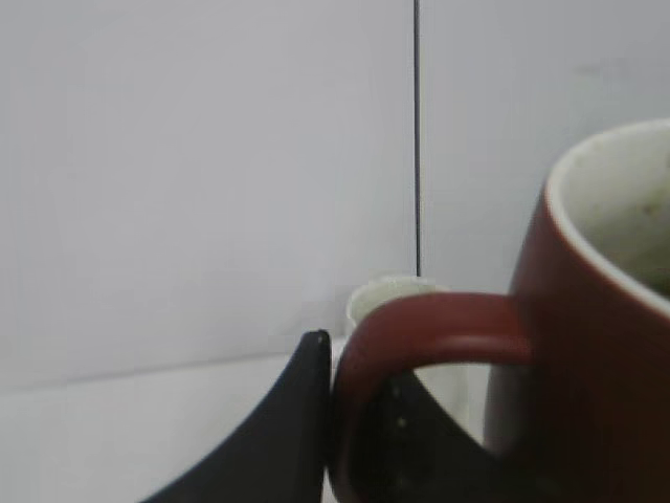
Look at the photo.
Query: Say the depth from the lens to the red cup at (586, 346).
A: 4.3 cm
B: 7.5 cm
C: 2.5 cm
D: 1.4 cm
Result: B
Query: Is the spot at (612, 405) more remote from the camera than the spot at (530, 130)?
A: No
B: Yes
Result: A
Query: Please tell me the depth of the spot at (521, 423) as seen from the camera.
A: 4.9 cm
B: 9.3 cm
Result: B
